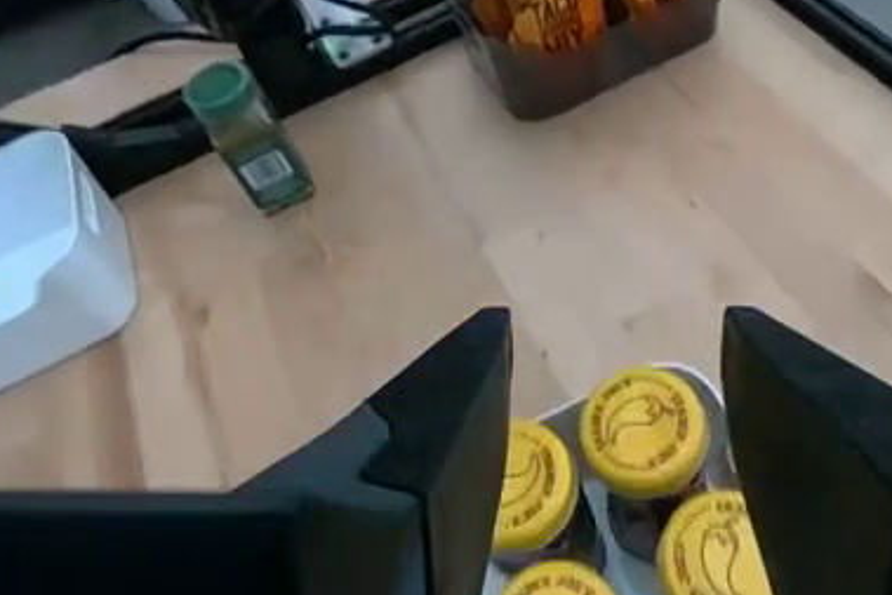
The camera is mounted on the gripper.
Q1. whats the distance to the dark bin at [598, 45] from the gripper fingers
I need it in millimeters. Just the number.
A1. 450

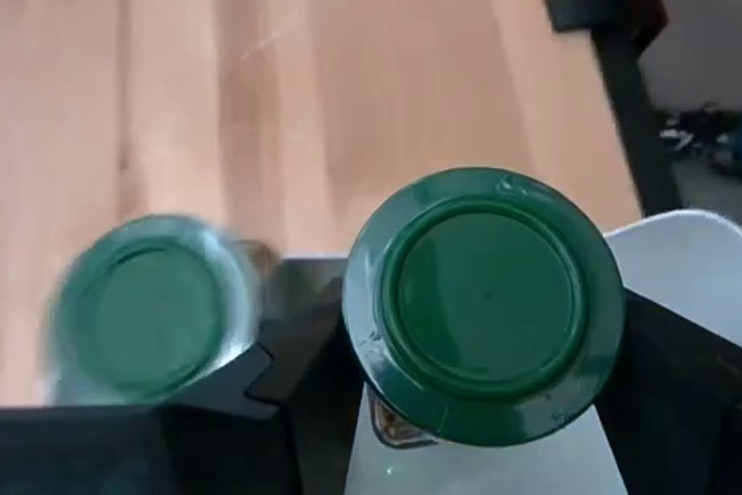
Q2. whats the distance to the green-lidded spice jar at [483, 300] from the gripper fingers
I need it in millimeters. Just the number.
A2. 31

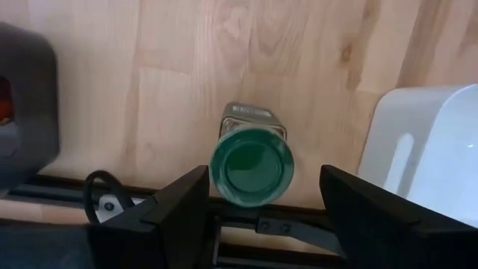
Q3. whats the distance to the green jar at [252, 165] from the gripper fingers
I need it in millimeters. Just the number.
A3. 15

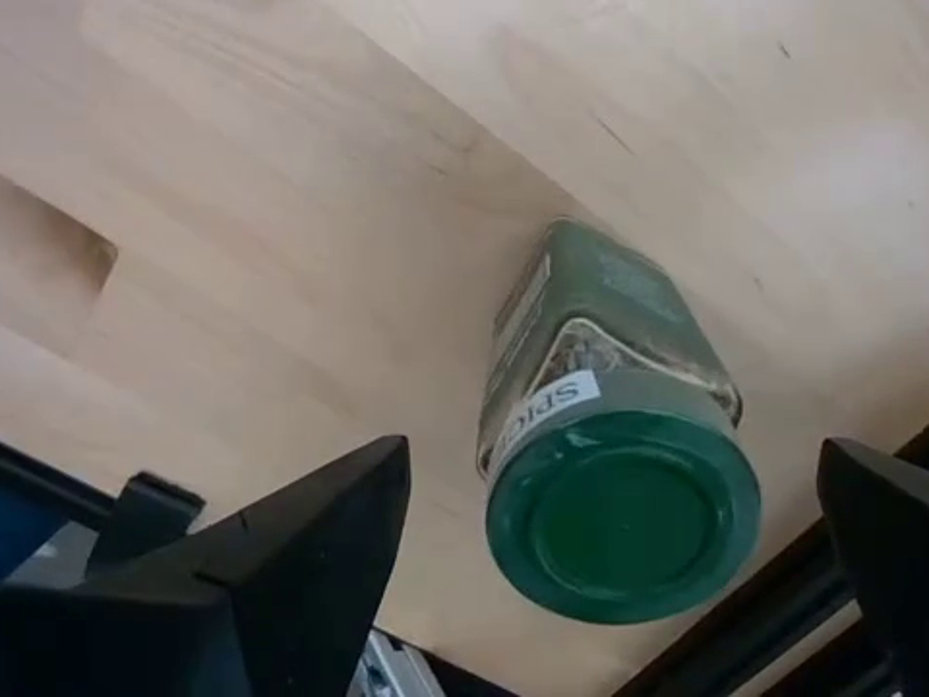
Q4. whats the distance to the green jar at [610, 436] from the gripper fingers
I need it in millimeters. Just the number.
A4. 17

